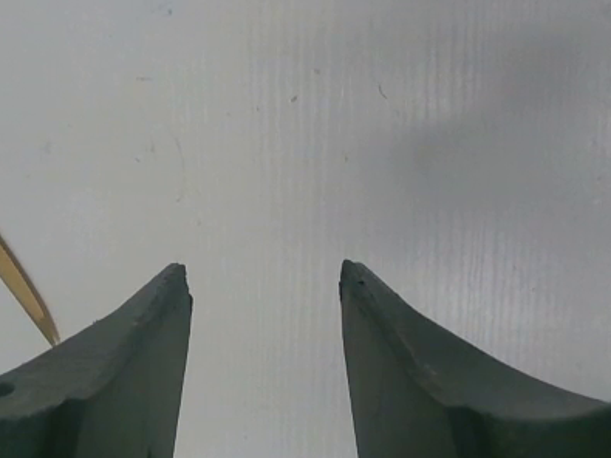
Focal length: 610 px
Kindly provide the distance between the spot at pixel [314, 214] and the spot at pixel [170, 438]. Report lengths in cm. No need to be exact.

17 centimetres

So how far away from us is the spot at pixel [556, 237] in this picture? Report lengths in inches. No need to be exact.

10 inches

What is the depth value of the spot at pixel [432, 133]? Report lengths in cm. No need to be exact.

25 centimetres

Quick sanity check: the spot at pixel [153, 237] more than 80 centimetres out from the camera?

no

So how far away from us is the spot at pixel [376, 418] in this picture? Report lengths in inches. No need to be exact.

4 inches

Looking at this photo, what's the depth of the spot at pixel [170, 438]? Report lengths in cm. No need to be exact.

12 centimetres

